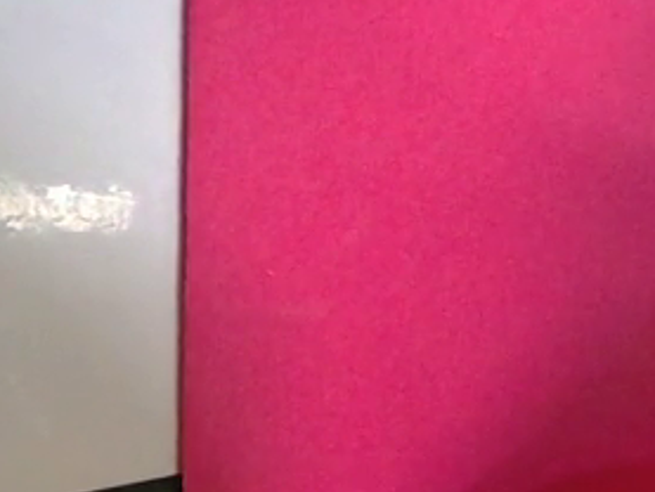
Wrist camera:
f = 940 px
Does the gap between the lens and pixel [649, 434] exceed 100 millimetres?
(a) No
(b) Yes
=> b
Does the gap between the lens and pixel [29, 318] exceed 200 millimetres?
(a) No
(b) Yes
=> a
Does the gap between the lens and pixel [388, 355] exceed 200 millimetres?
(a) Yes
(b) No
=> b
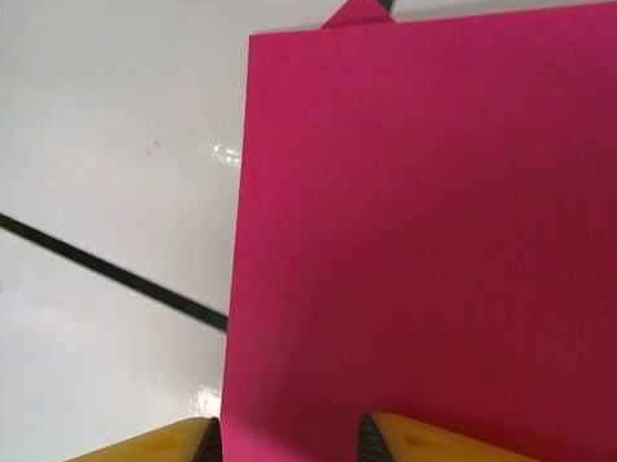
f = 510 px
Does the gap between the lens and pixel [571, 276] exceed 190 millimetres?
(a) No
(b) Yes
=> a
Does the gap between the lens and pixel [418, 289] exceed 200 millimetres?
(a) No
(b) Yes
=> a
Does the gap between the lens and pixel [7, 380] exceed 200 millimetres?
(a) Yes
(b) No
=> b
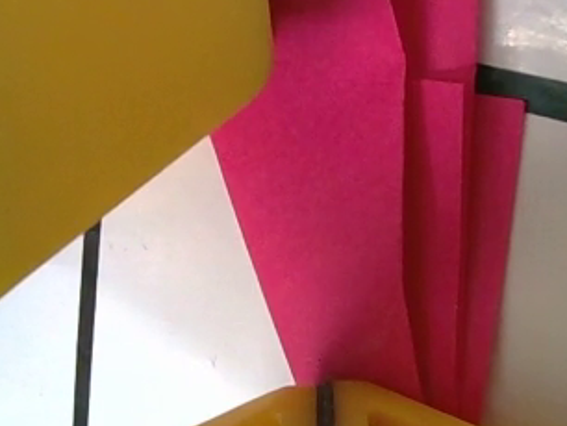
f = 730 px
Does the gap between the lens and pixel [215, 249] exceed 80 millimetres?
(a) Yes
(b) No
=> a
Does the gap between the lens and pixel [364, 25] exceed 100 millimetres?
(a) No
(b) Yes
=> a
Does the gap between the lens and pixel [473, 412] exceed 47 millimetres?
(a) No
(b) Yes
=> b
